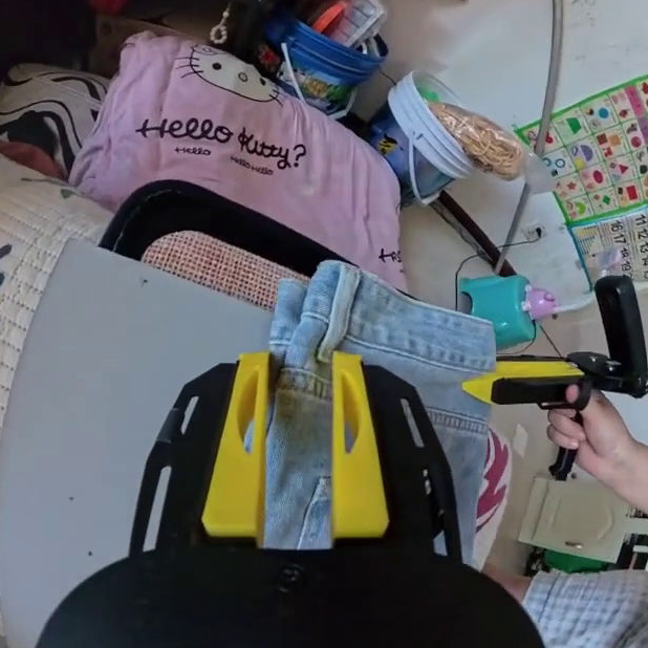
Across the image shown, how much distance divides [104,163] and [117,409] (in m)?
0.529

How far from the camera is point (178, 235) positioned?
21.0cm

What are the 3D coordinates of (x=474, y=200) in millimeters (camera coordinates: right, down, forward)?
(701, -575, 1213)

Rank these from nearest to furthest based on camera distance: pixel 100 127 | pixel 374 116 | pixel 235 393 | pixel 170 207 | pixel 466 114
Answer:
pixel 235 393, pixel 170 207, pixel 100 127, pixel 466 114, pixel 374 116

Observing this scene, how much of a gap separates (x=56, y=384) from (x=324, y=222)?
648 millimetres

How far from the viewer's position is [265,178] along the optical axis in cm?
61.7

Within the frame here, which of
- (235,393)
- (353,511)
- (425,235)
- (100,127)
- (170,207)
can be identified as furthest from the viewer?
(425,235)

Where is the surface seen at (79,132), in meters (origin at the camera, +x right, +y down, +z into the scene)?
(-0.525, -0.442, 0.427)

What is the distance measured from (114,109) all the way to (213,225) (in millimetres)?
503

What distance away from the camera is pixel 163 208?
209 mm

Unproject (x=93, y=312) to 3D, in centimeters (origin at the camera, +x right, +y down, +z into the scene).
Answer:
(-15.8, -1.1, 16.5)

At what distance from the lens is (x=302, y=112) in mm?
654

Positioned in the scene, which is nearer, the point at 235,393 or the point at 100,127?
the point at 235,393

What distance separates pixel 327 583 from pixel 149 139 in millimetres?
628

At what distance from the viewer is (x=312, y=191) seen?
694 mm

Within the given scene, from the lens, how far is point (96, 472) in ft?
0.490

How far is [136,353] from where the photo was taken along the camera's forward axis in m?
0.175

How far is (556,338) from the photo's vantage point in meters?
1.921

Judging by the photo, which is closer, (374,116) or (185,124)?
(185,124)

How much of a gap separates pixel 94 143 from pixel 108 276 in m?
0.519

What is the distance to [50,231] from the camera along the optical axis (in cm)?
16.3

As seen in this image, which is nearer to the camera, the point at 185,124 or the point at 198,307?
the point at 198,307

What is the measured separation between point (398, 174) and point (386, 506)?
937 millimetres
